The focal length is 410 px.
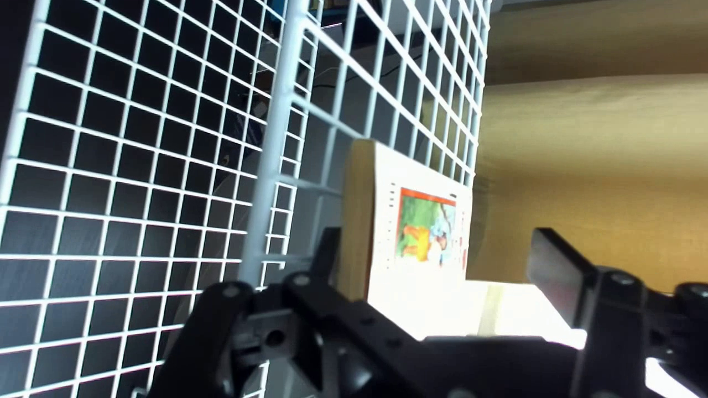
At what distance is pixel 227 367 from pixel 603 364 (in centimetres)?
7.6

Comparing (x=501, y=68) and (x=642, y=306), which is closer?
(x=642, y=306)

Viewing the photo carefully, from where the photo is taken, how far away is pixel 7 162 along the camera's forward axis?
228mm

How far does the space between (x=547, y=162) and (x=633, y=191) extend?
3.83 inches

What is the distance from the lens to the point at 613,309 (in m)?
0.10

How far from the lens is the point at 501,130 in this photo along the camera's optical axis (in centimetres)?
51.6

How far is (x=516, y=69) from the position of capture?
580 mm

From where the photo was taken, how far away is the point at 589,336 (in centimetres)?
8.7

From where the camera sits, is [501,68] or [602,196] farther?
[501,68]

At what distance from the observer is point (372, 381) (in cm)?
8.2

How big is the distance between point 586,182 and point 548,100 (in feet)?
0.36

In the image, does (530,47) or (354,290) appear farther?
(530,47)

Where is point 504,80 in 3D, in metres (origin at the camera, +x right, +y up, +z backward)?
(0.213, 0.173, -0.586)

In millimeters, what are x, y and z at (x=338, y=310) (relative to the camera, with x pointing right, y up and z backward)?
(-4, -26, -96)

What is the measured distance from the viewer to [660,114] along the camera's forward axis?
0.44 meters

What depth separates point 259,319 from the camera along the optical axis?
0.359 feet

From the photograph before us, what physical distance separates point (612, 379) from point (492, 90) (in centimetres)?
49.8

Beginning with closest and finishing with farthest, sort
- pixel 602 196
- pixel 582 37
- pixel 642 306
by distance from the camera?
pixel 642 306
pixel 602 196
pixel 582 37

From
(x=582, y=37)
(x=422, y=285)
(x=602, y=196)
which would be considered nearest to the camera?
(x=422, y=285)

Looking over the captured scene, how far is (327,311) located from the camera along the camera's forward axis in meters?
0.10

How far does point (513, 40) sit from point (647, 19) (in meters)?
0.16

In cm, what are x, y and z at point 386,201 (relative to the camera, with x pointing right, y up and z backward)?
(1.3, 0.0, -17.8)

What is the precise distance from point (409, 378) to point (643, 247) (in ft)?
1.63
